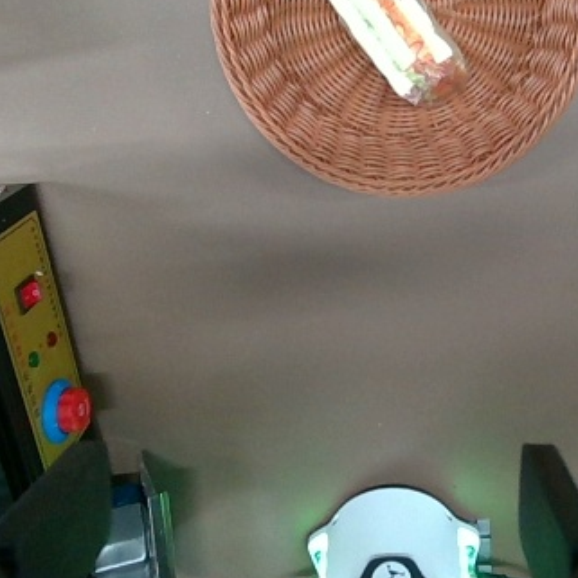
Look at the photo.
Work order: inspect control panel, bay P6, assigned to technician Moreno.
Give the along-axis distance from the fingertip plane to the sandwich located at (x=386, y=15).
0.349 m
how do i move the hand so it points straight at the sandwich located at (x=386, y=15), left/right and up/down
0.024 m to the right, then 0.146 m up
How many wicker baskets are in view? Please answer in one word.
One
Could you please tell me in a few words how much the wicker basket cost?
Can't tell from the photo.
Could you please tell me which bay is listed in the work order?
The work order lists bay P6.
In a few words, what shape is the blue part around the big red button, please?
Round, like a ring
